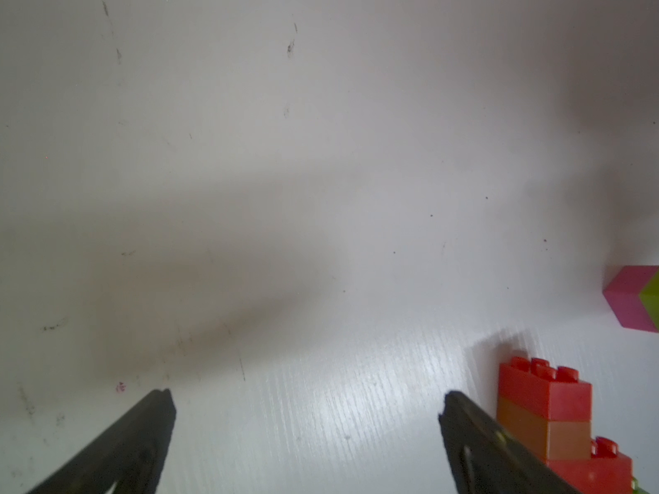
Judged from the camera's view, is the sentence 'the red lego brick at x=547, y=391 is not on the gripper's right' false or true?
False.
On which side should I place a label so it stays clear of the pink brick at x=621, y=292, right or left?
Left.
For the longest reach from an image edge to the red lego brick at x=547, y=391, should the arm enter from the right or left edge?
Left.
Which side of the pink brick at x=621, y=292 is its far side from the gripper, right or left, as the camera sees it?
Right.
